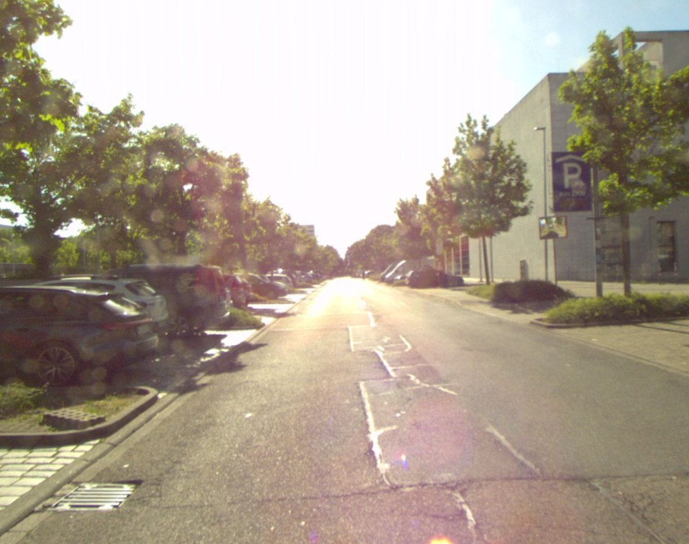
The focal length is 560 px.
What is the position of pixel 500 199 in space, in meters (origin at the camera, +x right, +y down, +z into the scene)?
(7.15, -3.33, 25.60)

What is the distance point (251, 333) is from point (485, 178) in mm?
15709

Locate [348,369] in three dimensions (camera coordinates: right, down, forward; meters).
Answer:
(0.06, 1.63, 9.28)

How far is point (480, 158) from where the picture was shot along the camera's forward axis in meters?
26.9

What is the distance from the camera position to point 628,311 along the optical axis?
13495mm

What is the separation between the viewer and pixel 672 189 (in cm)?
1275

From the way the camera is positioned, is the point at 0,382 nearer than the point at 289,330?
Yes

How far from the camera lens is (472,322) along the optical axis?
52.6 ft

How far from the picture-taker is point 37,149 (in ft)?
21.8

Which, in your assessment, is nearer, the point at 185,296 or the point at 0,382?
the point at 0,382

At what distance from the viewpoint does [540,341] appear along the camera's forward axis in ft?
38.1

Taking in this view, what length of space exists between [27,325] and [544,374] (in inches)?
291

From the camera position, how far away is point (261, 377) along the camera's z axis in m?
9.06

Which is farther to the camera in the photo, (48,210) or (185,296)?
(48,210)

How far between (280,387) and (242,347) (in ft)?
15.5

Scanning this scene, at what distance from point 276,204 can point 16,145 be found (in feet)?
72.6

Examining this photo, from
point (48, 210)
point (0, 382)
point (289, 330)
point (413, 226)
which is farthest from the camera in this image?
point (413, 226)

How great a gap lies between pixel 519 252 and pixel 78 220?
35.4m

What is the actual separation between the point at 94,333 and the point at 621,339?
983 cm

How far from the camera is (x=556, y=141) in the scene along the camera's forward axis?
4092 cm

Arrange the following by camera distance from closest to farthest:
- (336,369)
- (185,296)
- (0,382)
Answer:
1. (0,382)
2. (336,369)
3. (185,296)

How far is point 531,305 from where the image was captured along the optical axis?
20.8 metres

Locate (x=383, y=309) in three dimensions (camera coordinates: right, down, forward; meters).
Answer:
(1.51, 1.47, 21.53)
